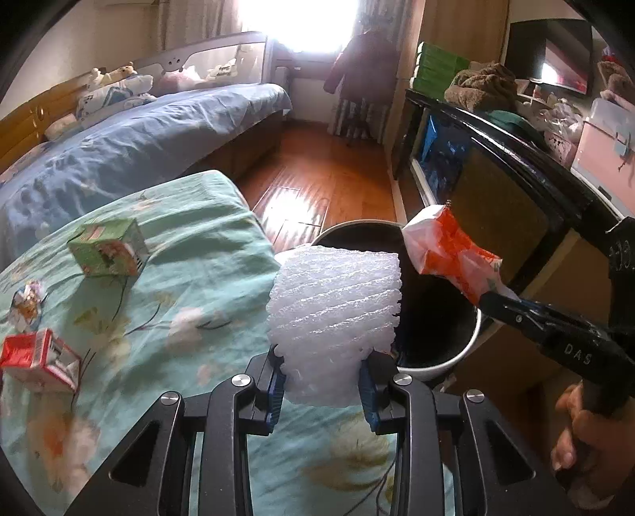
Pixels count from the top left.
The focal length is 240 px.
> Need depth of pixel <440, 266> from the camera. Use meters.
0.177 meters
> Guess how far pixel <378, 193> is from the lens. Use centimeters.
137.0 centimeters
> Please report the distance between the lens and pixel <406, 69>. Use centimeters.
115.9 centimeters
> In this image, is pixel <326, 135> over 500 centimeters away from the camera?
nope
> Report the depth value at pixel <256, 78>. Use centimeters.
131.6 centimeters
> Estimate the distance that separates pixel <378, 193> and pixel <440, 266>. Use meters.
1.303 meters
